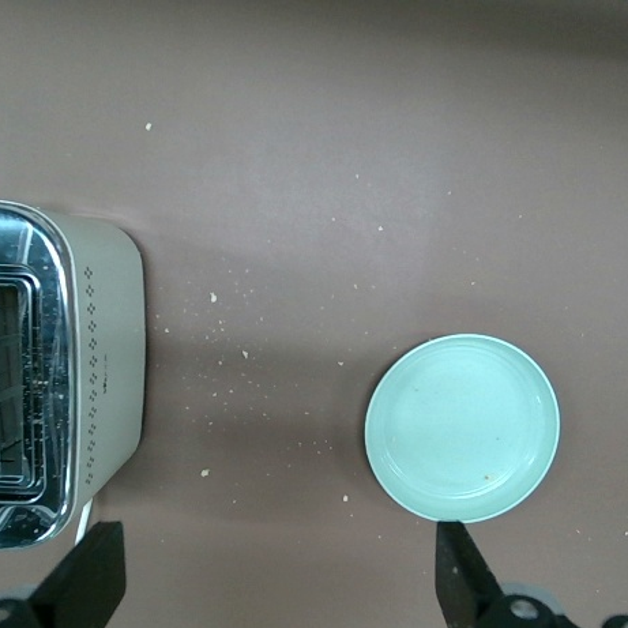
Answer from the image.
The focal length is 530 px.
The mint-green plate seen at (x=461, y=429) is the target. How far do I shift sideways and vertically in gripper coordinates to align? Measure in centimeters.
You'd move 16.2 centimeters to the right and 7.3 centimeters down.
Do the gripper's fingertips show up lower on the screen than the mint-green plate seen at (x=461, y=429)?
Yes.
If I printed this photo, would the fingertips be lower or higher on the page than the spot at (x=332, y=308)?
In the photo, the fingertips appear lower than the spot at (x=332, y=308).
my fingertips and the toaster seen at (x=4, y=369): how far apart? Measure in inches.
Looks like 12.1 inches.
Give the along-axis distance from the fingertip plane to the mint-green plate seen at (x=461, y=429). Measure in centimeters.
About 38.2 centimeters along the axis.
